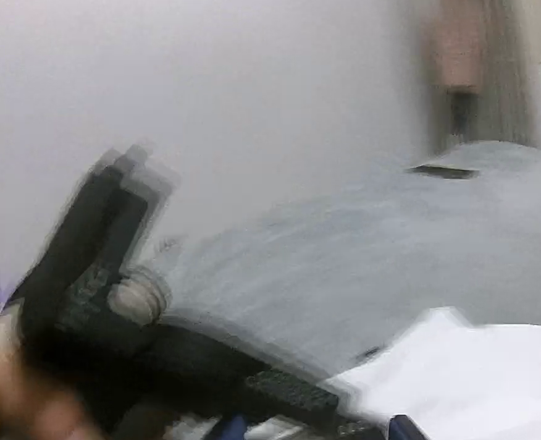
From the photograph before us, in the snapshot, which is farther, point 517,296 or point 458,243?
point 458,243

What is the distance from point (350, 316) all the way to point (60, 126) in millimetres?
1009

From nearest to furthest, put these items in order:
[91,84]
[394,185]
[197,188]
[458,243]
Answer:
[458,243]
[394,185]
[91,84]
[197,188]

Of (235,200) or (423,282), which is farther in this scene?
(235,200)

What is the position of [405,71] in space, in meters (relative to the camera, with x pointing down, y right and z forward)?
(-0.681, 0.574, 1.903)

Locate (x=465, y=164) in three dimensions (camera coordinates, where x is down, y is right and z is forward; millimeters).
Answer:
(-158, 492, 1099)

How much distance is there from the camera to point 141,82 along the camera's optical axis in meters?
1.237

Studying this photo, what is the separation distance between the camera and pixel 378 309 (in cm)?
41.2

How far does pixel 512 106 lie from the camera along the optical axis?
6.571ft

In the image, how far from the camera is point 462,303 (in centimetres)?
39.9

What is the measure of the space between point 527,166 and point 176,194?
0.973 metres

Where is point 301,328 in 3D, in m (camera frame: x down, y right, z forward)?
(0.096, 0.028, 0.399)

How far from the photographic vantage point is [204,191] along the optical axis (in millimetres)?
1402

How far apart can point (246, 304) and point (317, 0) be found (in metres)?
1.450

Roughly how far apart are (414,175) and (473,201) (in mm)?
258

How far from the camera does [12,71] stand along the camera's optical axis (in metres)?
1.017

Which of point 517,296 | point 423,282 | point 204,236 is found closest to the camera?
point 517,296

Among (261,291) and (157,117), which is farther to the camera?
(157,117)

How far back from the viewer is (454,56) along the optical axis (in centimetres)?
209.4

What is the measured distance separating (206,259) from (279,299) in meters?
0.183

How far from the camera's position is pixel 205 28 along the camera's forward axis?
1.331 metres

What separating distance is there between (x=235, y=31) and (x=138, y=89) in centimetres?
38.3

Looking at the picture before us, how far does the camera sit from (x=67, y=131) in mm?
1127
